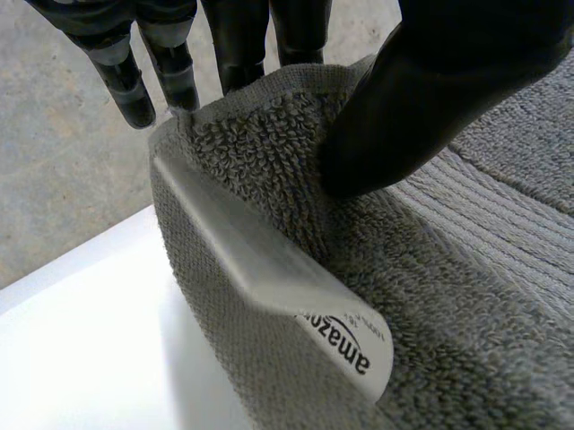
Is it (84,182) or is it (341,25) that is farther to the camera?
(341,25)

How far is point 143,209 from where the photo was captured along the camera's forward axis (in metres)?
0.53

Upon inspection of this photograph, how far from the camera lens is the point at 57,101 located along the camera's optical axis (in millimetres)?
453

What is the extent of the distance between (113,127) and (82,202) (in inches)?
4.47

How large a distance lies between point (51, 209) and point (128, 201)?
0.322 ft

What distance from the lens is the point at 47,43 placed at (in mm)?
435

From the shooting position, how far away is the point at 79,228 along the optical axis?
0.50 m

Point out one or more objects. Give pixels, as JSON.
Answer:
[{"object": "towel", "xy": [269, 178]}, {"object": "white label", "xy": [340, 331]}]

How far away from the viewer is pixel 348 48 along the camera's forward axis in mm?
620

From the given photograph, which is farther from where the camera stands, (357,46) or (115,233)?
(357,46)

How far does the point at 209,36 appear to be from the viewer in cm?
51.5

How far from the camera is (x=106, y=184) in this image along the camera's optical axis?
1.644ft

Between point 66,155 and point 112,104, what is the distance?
0.09 metres

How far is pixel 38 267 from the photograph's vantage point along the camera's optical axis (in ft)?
1.59

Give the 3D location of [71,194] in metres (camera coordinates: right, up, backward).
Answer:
(-0.301, 0.032, -0.485)

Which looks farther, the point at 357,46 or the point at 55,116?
the point at 357,46

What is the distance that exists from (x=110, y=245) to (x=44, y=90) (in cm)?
21.4

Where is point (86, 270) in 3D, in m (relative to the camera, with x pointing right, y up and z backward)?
(-0.235, -0.062, -0.409)
